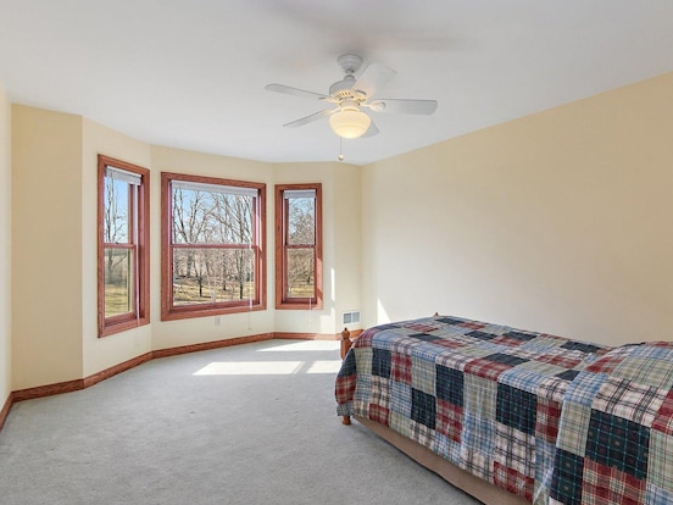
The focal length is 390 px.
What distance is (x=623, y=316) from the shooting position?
2.83 metres

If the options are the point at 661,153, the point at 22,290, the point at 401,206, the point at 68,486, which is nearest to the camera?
the point at 68,486

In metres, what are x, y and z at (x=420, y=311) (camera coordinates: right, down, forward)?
(1.02, 0.72, 4.68)

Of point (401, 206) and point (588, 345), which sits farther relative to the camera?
point (401, 206)

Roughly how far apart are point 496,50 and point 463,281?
236 cm

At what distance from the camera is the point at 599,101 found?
2948mm

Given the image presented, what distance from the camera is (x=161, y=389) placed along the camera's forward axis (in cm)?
363

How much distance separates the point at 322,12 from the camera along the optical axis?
202 centimetres

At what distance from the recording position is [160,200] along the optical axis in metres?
4.66

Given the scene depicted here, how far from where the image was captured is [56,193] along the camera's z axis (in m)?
3.54

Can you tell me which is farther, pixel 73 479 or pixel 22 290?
pixel 22 290

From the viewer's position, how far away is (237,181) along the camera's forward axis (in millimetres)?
5156

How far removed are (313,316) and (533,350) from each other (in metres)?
3.53

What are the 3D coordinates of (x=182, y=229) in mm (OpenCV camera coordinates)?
(-1916, -282, 4890)

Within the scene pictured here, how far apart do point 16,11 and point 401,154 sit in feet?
12.4

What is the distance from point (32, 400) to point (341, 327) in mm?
3366

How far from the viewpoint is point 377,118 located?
3.65m

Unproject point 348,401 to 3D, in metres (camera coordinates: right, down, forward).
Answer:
(0.09, 1.05, 2.73)

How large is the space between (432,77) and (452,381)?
2.06 m

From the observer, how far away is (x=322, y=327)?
5402 mm

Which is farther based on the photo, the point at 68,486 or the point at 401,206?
the point at 401,206

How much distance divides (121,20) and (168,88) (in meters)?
0.87

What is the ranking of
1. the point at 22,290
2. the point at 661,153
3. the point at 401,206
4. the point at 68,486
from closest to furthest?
the point at 68,486, the point at 661,153, the point at 22,290, the point at 401,206
